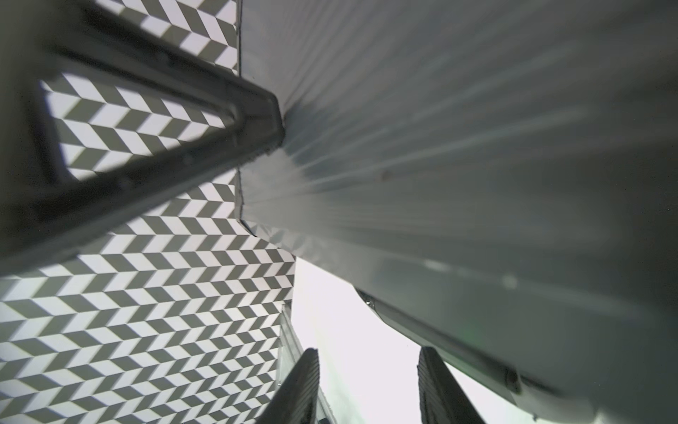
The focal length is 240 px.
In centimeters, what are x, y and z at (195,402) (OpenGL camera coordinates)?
(-28.6, -33.0, -45.1)

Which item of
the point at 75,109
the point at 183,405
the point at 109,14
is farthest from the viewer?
the point at 183,405

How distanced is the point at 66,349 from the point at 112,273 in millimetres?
117

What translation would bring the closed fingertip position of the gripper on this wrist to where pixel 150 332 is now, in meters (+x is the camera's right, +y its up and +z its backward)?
(-0.308, -0.117, -0.274)

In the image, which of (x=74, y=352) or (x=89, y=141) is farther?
(x=74, y=352)

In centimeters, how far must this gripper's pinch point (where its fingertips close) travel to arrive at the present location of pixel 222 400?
54.1

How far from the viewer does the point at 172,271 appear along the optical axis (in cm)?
35.3

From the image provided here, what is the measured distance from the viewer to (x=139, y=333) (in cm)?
36.0

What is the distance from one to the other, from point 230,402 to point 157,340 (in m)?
0.213

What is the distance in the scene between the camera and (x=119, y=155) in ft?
0.945

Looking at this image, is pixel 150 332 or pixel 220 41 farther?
pixel 150 332

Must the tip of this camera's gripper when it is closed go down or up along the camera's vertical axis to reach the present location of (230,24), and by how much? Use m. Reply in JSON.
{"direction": "up", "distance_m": 0.276}

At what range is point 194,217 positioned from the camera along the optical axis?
0.337 m

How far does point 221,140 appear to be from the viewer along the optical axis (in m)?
0.078

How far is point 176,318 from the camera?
379 mm

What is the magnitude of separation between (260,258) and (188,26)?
0.311 meters

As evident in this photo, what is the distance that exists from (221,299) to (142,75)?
1.361 ft

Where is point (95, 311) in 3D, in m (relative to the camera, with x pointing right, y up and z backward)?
(-0.342, -0.120, -0.324)

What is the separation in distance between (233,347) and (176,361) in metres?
0.088

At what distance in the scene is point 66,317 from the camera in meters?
0.311

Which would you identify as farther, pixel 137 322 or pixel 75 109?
pixel 137 322

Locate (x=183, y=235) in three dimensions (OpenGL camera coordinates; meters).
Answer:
(-0.233, -0.026, -0.341)

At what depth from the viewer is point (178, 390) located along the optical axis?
1.389 feet

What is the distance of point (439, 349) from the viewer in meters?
0.105

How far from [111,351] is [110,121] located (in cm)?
30.5

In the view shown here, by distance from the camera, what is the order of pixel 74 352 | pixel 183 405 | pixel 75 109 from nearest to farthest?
1. pixel 75 109
2. pixel 74 352
3. pixel 183 405

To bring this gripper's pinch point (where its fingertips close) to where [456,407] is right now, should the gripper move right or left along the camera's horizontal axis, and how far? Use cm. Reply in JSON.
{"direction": "right", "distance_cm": 2.5}
